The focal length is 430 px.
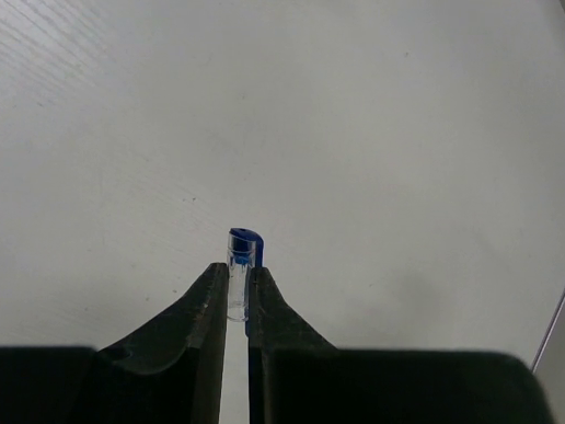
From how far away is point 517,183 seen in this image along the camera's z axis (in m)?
0.532

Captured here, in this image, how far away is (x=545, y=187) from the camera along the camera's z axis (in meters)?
0.573

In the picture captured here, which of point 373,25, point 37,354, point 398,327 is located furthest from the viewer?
point 398,327

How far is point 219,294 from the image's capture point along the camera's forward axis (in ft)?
0.417

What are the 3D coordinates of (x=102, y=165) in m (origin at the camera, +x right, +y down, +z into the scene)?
(-0.110, -0.028, 0.255)

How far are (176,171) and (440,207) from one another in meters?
0.289

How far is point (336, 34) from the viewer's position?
1.126 feet

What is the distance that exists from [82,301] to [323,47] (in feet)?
0.834

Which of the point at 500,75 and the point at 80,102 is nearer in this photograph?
the point at 80,102

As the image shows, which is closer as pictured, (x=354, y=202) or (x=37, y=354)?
(x=37, y=354)

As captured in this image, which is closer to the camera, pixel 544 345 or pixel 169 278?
pixel 169 278

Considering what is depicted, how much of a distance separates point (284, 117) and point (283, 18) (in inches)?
2.77

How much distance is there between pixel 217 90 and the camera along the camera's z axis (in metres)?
0.292

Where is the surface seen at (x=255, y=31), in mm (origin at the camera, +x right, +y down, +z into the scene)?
(-19, -126, 302)

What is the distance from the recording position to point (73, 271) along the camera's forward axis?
25.2 cm

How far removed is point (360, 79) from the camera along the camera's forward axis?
365mm

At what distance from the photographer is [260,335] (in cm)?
8.4

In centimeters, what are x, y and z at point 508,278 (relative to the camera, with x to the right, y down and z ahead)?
(28.6, 8.5, 55.6)

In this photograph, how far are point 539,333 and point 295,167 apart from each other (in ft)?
1.672

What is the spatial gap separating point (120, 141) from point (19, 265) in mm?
94

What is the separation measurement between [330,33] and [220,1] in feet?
0.313

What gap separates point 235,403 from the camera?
0.337 meters

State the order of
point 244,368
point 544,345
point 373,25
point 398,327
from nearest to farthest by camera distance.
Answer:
point 244,368 < point 373,25 < point 398,327 < point 544,345
